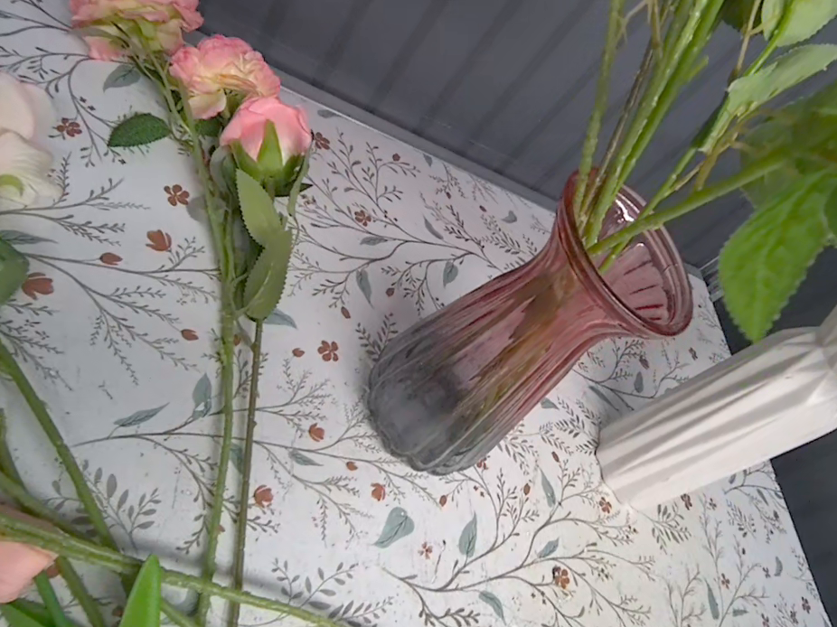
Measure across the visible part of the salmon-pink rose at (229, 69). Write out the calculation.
Physical span: about 5.7 cm
Edges: (183, 86), (262, 58)
Apparent span = sqrt((262 - 183)^2 + (86 - 58)^2) = 84 px
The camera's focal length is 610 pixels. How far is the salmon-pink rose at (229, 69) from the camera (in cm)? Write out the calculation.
Depth = focal length * physical span / apparent span = 610 * 5.7 / 84 = 41.4 cm
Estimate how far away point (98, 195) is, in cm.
38.3
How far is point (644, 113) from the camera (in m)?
0.265
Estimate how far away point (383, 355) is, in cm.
42.8
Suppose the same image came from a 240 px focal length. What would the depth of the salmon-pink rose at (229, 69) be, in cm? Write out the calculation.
Depth = focal length * physical span / apparent span = 240 * 5.7 / 84 = 16.3 cm
